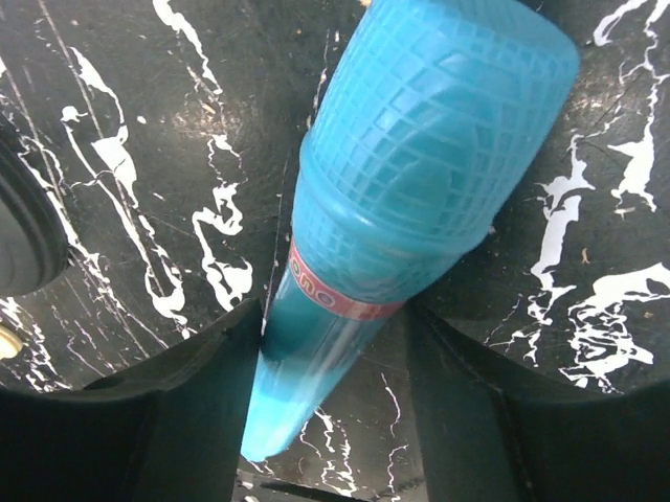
[request] Give me the depth of the blue microphone @ (420, 157). Give it in m. Format: JSON
[reply] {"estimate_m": 0.068}
[request] If I'm looking through this camera, how far away is point (479, 187) in m? Format: JSON
[reply] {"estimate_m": 0.073}
[request] Is point (196, 18) nearer the camera than point (476, 114), or is it the reverse? Format: JSON
[reply] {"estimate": "point (476, 114)"}
[request] From this vantage point, how far off is point (150, 59) in m? Format: JSON
[reply] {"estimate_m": 0.117}
[request] Verify: point (159, 372) has smaller depth from the camera than point (246, 159). Format: JSON
[reply] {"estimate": true}
[request] how far away is point (404, 482) from the camera in this shot
Give it in m. Format: JSON
[reply] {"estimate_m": 0.246}
[request] How far are the blue microphone @ (420, 157) and point (159, 372) from each other in m? Format: JSON
[reply] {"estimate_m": 0.065}
